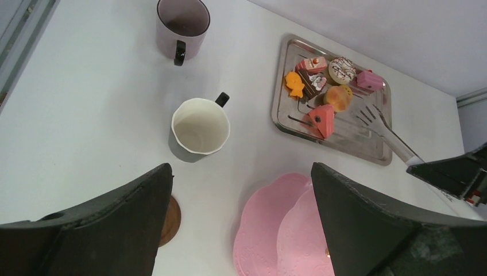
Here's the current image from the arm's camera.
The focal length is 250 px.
Q1. Test item: indicate whether the white mug @ x=200, y=123 is located left or right of the gripper. Tell me briefly.
A1. The white mug @ x=200, y=123? left.

Q2. Is the tool tip left of the mauve mug @ x=183, y=22?
A2. No.

Q3. how much further does the gripper need to advance to be level with the white mug @ x=200, y=123
Measure in cm. Tell me briefly.
A3. It's 20.5 cm.

